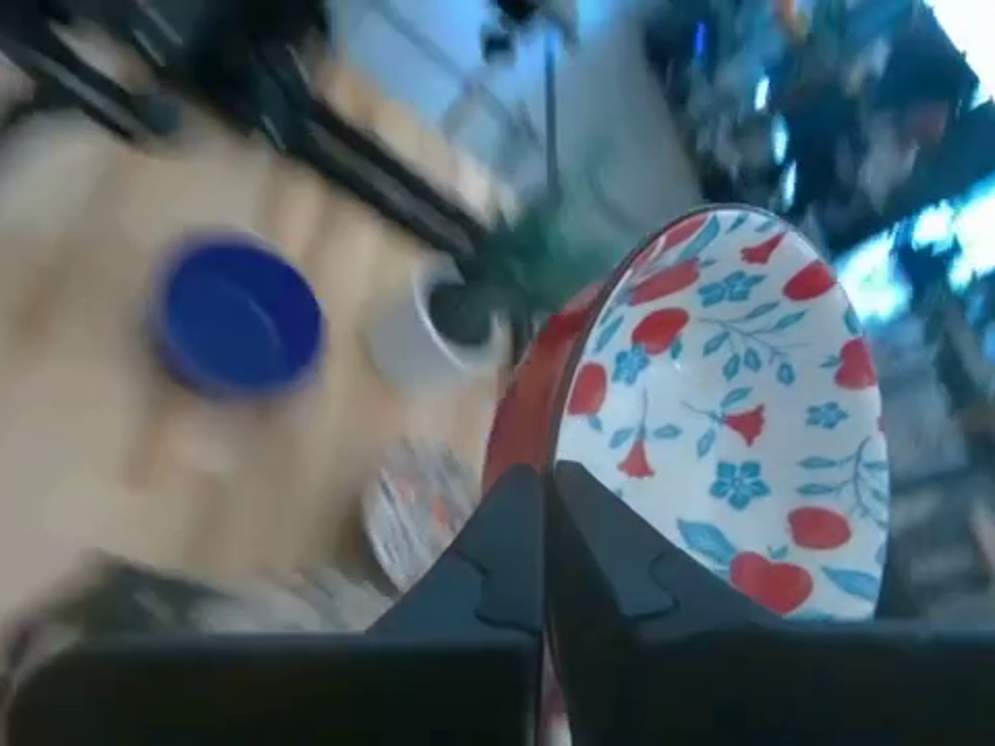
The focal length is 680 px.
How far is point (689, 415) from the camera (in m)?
0.190
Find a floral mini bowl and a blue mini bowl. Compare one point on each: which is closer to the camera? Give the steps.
Floral mini bowl: at (695, 384), depth ≈ 18.9 cm
Blue mini bowl: at (239, 324), depth ≈ 49.7 cm
Depths: 18.9 < 49.7
Answer: floral mini bowl
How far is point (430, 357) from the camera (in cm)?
53.5
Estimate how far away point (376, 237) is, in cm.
65.2
